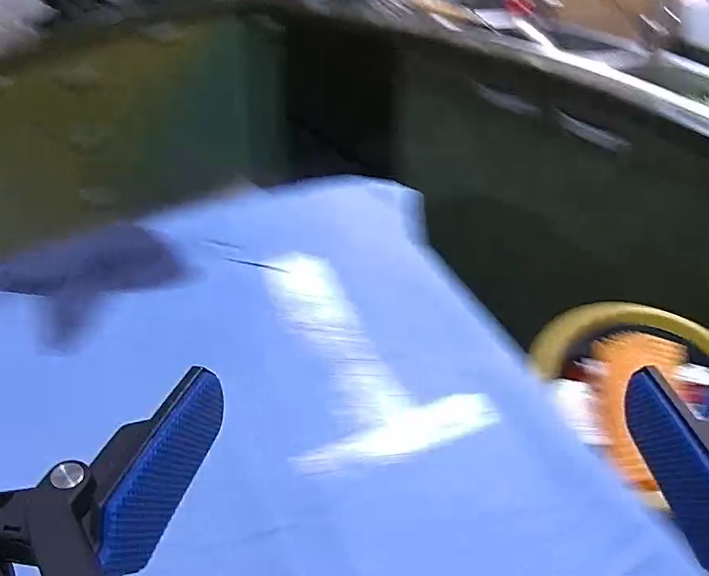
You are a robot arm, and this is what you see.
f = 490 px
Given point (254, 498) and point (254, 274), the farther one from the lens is point (254, 274).
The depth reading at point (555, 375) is 15.0 inches.
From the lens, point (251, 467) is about 10.7 inches away.
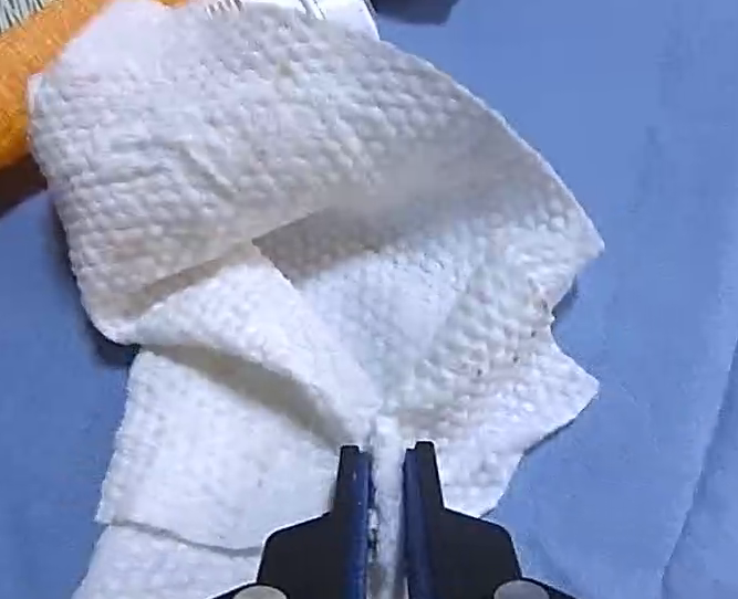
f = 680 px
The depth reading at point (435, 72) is 5.0 inches.
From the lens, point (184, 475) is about 5.1 inches away.
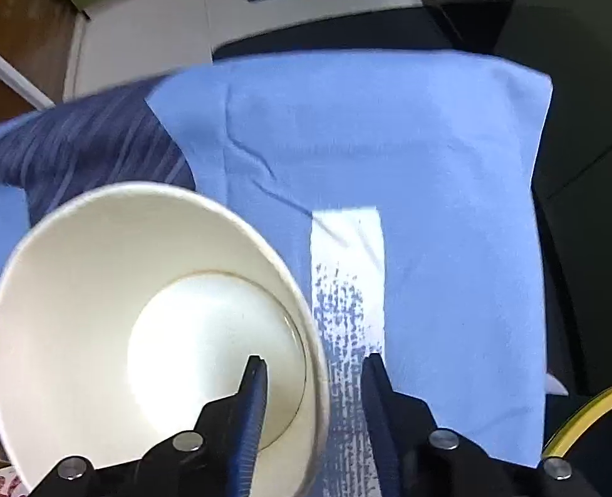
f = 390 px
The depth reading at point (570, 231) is 28.6 inches.
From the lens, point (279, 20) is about 45.7 inches away.
